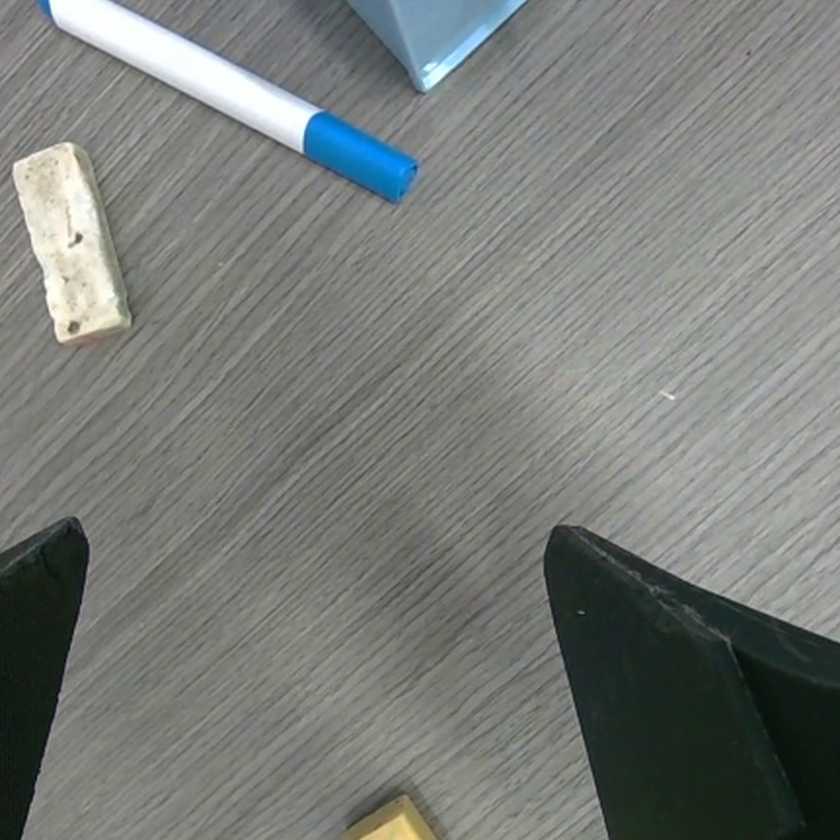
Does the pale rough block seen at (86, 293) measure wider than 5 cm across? No.
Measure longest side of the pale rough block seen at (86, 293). 5.5 cm.
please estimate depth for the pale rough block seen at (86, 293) 21.2 cm.
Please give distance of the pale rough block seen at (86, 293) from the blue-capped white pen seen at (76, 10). 8.0 cm.
